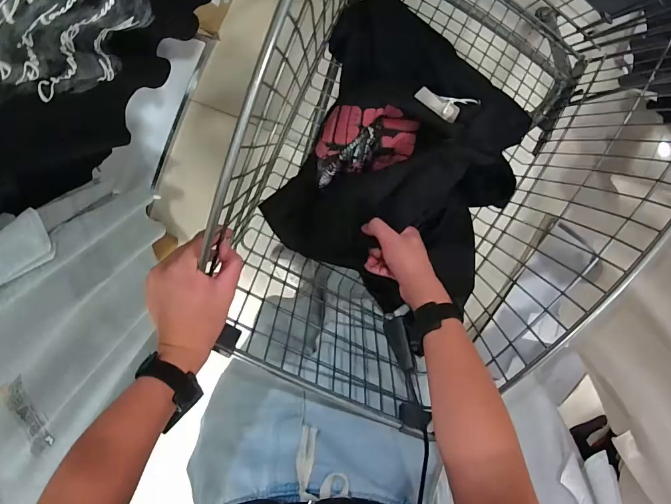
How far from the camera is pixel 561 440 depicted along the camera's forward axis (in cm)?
74.5

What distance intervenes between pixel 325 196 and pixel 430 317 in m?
0.230

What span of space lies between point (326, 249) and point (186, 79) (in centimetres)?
72.3

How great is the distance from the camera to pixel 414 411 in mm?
491

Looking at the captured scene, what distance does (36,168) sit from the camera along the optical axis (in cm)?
49.2

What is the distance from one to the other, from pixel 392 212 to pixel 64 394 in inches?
23.71

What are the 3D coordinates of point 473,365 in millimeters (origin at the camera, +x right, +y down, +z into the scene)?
(146, 114, 398)

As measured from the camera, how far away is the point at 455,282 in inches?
23.84

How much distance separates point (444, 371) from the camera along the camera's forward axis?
1.356ft

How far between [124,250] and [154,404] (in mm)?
551

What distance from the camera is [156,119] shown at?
40.08 inches

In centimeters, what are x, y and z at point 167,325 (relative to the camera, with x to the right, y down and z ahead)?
(-16.4, 7.1, 37.2)

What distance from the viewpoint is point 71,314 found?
0.585 metres

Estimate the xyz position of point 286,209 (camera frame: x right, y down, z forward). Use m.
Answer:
(-0.074, -0.066, 0.621)

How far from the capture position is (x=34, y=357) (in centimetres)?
48.2

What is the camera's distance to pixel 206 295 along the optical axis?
1.235 ft

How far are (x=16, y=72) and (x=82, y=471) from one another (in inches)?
16.08
